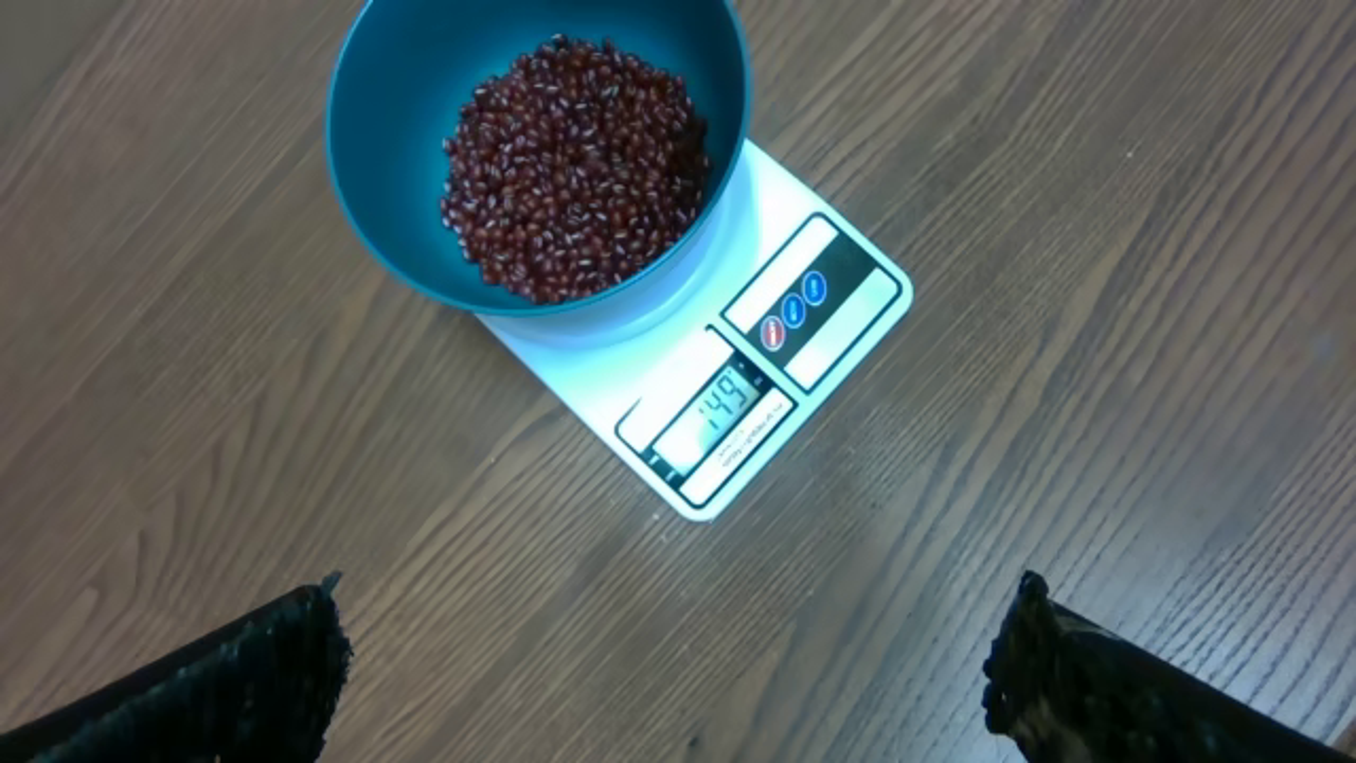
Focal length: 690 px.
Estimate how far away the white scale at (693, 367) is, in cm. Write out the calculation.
Real size ≈ 15.2 cm
Edge pixels: (590, 425), (815, 195)
Apparent size = sqrt((815 - 590)^2 + (425 - 195)^2) = 322 px
Depth = focal length * real size / apparent size = 690 * 15.2 / 322 = 32.6 cm
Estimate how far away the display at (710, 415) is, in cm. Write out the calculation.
Real size ≈ 5.2 cm
Edge pixels: (668, 461), (745, 379)
Apparent size = sqrt((745 - 668)^2 + (461 - 379)^2) = 112 px
Depth = focal length * real size / apparent size = 690 * 5.2 / 112 = 32.0 cm
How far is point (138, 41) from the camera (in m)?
0.418
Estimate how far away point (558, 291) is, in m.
0.306
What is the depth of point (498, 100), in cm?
31.7
